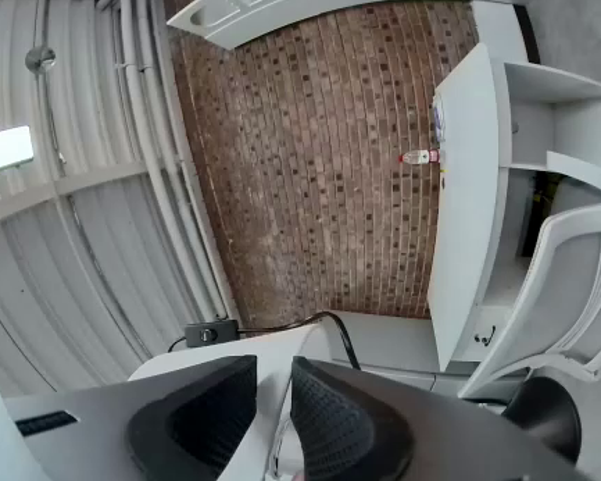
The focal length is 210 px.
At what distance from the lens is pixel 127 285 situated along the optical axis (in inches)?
52.78

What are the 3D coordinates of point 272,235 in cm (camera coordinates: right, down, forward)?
(-22.0, -3.9, 165.7)

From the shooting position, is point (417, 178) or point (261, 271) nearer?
point (417, 178)

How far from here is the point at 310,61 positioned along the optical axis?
1091 millimetres

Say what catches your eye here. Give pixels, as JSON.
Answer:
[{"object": "white chair", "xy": [586, 271]}]

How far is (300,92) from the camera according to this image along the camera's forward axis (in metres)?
1.19

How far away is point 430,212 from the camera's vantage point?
122.2 cm

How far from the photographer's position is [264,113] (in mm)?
1304

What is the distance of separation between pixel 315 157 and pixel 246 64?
2.707 ft

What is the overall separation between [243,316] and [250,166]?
5.228 feet

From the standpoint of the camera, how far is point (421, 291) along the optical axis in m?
1.42

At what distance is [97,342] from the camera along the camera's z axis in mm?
1037

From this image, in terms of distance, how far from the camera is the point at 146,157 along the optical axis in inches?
47.46

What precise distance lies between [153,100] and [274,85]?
907 mm

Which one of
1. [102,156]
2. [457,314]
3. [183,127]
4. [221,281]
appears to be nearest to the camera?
[457,314]

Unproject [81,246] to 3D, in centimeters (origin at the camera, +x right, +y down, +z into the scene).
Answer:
(-152.1, 1.9, 101.2)

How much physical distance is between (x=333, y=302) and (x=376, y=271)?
461mm

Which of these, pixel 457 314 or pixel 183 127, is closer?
pixel 457 314
